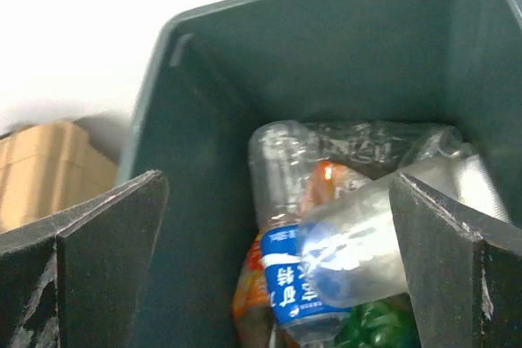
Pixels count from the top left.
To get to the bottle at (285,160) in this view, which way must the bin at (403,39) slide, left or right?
left
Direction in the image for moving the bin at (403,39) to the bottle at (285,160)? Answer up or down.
down
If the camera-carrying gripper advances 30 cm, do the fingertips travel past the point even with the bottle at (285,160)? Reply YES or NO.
YES
